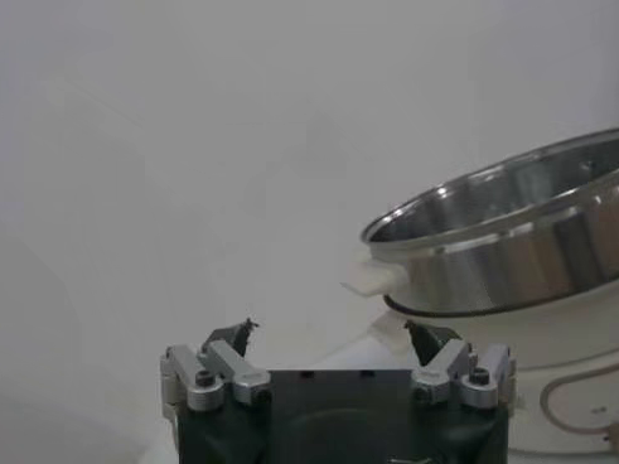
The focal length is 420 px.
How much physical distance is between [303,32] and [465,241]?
51.0 cm

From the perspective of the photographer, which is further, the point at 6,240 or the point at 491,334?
the point at 6,240

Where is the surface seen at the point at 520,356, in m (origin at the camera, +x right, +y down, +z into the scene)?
(0.171, 0.101, 0.334)

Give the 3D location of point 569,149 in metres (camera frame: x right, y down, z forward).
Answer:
(0.304, -0.097, 0.483)

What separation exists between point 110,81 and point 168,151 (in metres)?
0.14

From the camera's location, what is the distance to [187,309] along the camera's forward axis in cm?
68.4

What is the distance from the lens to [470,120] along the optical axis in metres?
0.75

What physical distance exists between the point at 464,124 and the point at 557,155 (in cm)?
27.4

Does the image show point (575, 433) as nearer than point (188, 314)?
Yes

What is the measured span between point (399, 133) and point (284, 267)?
30.8 centimetres

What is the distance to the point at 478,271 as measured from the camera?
1.075ft

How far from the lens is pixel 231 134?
26.57 inches

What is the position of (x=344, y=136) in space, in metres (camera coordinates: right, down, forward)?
(0.060, -0.162, 0.710)

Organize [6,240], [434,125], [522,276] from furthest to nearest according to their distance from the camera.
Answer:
1. [434,125]
2. [6,240]
3. [522,276]

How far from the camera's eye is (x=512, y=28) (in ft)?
2.47

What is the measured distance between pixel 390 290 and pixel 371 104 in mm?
434

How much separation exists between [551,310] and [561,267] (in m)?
0.03

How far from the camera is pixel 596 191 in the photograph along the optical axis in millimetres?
296

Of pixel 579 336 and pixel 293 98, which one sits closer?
pixel 579 336

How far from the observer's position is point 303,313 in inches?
28.35

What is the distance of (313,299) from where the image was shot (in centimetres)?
72.1

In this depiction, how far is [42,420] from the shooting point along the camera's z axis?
0.66m

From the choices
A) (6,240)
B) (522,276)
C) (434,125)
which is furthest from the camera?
(434,125)
